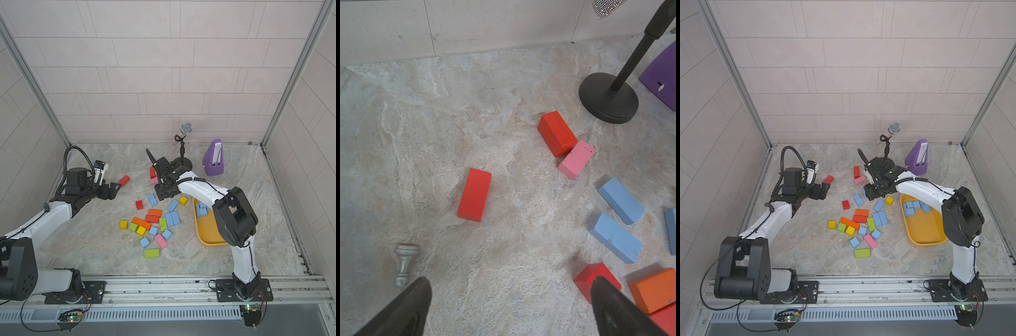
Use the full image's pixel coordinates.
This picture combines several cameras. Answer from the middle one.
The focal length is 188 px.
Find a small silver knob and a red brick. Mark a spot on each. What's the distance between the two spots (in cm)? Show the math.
Small silver knob: pixel (404, 262), depth ≈ 18.9 cm
Red brick: pixel (474, 195), depth ≈ 22.7 cm
Gap in the image plane ≈ 8.5 cm
Depth gap = 22.7 − 18.9 = 3.8 cm
Straight-line distance = √(gap in the image plane² + depth gap²) = √(8.5² + 3.8²) = 9.3 cm
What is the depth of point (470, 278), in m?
0.202
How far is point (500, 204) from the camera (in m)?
0.242
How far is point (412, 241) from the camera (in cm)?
21.0
